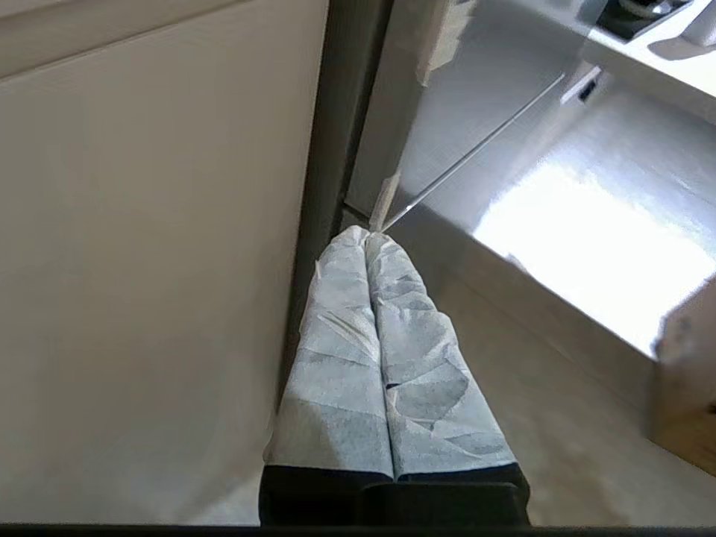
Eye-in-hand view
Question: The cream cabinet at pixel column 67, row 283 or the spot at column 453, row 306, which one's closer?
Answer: The cream cabinet at pixel column 67, row 283.

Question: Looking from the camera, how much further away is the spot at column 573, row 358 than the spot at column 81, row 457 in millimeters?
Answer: 1022 millimetres.

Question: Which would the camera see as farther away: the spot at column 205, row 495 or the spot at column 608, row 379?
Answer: The spot at column 608, row 379.

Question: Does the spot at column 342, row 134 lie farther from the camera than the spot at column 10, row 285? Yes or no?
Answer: Yes.

